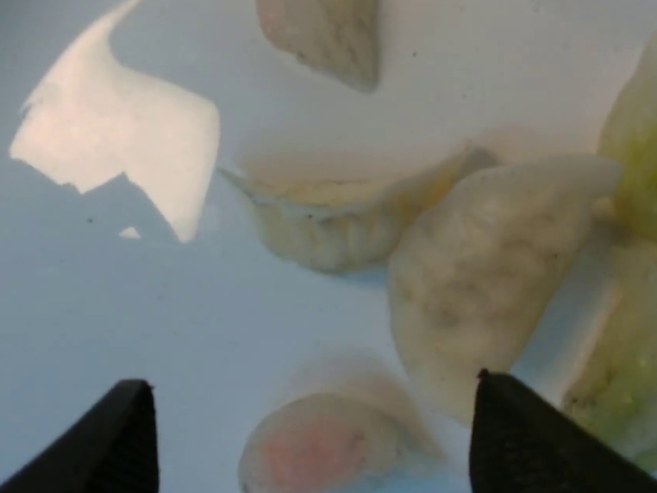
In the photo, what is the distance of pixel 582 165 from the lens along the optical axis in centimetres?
14.6

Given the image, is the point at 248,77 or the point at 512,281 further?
the point at 248,77

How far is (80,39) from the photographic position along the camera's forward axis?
18.7cm

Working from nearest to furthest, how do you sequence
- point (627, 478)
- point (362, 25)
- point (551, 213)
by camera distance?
point (627, 478) → point (551, 213) → point (362, 25)

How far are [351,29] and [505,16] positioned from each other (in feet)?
0.118

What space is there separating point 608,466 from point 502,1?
11.7 centimetres

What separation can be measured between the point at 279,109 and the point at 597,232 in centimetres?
8.0

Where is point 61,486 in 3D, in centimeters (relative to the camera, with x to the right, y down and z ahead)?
(-3.1, 2.8, 8.2)

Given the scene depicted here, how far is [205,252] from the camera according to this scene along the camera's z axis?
0.185 metres

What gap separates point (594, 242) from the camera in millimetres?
163

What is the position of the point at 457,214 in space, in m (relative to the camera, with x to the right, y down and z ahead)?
(0.028, -0.007, 0.157)

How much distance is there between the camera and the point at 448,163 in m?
0.161

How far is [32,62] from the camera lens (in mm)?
190

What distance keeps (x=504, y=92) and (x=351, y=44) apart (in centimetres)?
3.8

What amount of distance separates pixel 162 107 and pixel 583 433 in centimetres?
13.2

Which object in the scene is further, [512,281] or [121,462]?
[512,281]

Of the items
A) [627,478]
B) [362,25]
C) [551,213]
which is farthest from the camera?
[362,25]

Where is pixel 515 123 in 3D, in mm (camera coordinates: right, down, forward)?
(44, -29, 169)

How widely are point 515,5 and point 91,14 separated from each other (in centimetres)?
10.8

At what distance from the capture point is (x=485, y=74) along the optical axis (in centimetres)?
17.0

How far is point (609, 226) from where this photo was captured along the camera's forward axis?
16.2cm

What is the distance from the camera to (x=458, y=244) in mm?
157
